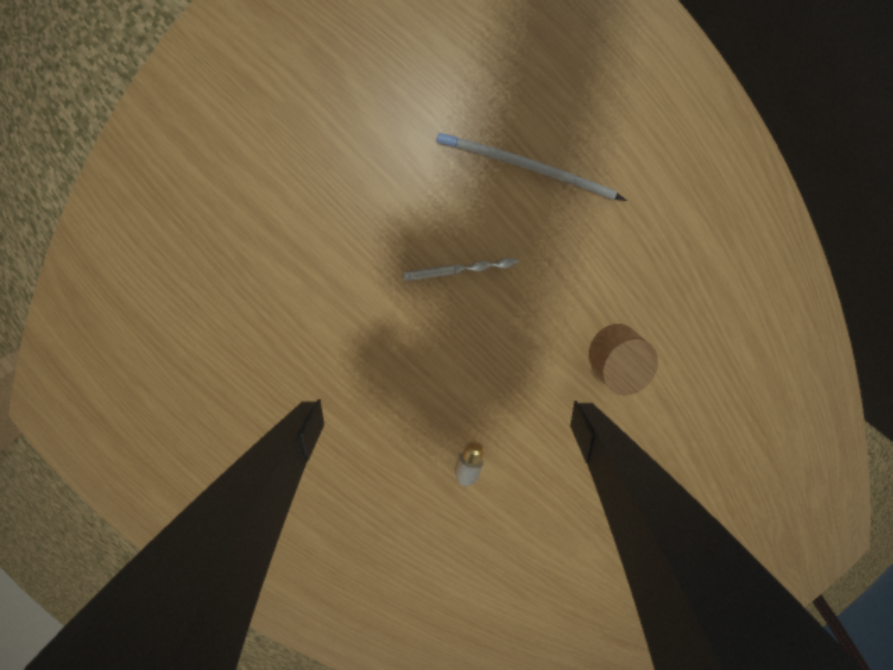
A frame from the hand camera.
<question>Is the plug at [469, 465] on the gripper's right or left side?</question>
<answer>right</answer>
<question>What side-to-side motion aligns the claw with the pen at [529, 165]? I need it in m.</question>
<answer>0.054m right</answer>
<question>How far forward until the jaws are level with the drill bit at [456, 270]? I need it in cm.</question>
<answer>18.5cm</answer>
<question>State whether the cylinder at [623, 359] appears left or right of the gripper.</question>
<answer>right</answer>
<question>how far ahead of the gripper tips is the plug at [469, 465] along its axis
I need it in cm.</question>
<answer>16.9cm</answer>
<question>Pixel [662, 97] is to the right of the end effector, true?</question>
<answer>yep</answer>
